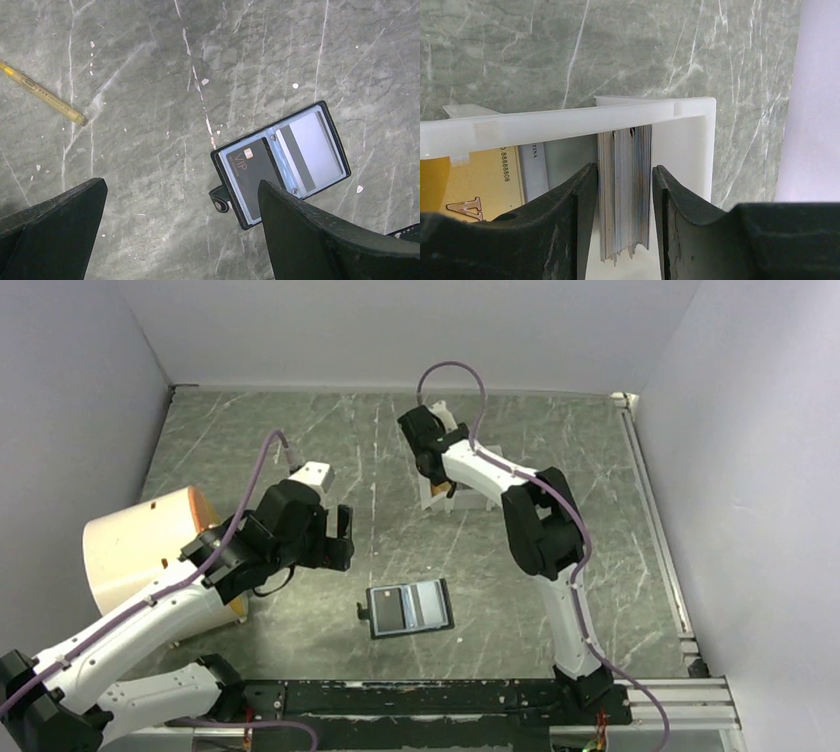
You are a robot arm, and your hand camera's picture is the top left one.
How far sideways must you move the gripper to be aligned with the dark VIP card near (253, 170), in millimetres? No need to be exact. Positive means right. +68
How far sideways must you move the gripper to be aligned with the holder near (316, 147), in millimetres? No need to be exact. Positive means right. +147
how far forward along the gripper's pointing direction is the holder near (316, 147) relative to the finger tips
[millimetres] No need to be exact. 139
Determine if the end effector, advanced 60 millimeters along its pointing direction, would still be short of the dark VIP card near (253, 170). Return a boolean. True
